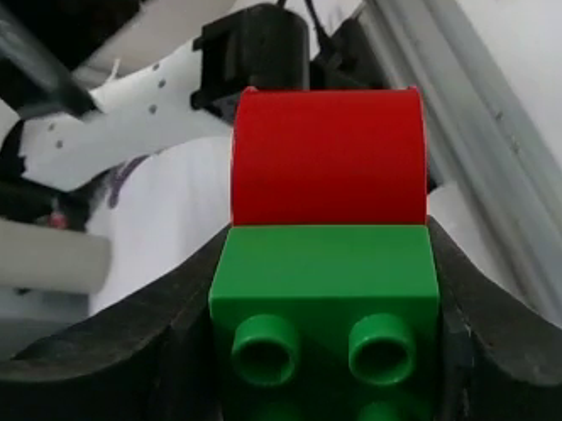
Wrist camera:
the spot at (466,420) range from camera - 7 cm
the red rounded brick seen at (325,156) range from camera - 11 cm
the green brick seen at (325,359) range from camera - 9 cm
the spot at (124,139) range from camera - 51 cm
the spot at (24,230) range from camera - 88 cm
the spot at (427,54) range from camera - 51 cm
